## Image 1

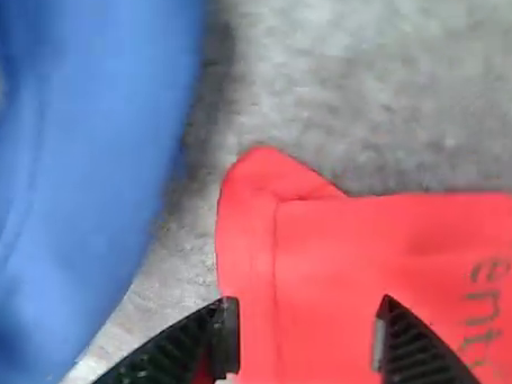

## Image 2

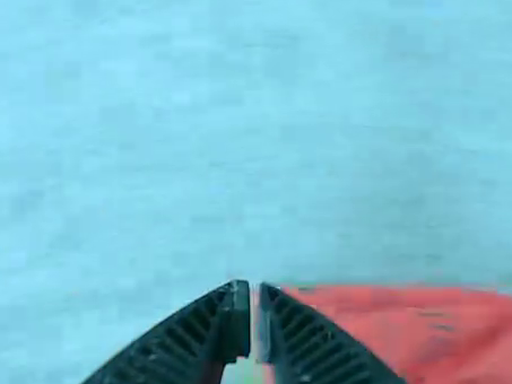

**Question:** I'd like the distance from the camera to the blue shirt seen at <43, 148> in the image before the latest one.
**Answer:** approx. 0.112 m

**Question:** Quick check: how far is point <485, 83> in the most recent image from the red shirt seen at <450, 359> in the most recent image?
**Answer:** approx. 0.166 m

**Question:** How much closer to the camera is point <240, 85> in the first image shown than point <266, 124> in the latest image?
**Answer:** 0.155 m

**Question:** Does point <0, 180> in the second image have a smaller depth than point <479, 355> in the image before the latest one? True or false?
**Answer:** false

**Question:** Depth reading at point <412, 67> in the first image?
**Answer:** approx. 0.127 m

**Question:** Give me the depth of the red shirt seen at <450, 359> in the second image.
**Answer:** approx. 0.259 m

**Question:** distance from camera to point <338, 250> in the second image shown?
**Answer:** approx. 0.279 m

